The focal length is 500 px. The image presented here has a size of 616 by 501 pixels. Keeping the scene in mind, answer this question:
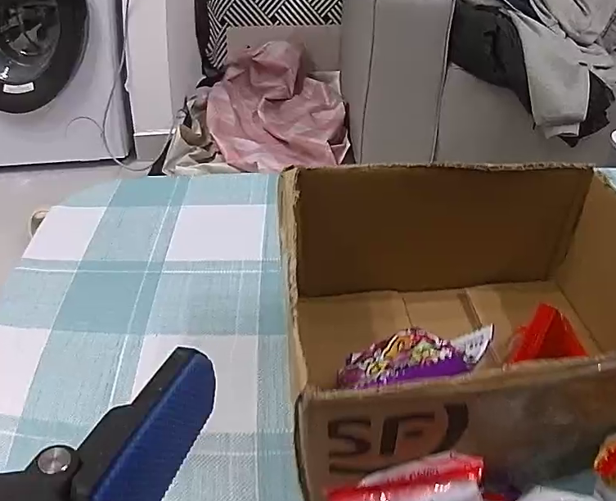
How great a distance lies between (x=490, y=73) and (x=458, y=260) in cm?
121.5

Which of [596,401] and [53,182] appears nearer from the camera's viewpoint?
[596,401]

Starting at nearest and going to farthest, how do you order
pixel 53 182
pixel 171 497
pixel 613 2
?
pixel 171 497 < pixel 613 2 < pixel 53 182

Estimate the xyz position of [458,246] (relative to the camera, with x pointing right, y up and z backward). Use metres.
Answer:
(0.118, 0.002, -0.386)

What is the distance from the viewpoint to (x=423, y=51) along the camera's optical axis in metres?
1.370

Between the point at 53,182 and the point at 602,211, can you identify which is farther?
the point at 53,182

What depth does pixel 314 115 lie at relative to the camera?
1844mm

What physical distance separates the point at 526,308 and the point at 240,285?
0.804 feet

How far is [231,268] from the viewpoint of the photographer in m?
0.459

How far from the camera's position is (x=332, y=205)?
0.365 m

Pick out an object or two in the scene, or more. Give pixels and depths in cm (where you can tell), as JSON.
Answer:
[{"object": "cardboard box", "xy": [503, 415], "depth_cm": 21.5}, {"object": "purple packet", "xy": [405, 358]}]

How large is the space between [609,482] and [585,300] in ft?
0.620

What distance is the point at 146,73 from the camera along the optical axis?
160.2 centimetres

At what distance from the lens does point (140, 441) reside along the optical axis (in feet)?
0.283

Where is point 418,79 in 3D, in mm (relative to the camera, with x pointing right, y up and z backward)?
(323, 517, -1438)

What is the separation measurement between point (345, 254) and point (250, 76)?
1.752 metres

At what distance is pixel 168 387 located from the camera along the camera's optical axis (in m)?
0.102

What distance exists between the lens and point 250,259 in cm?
46.9
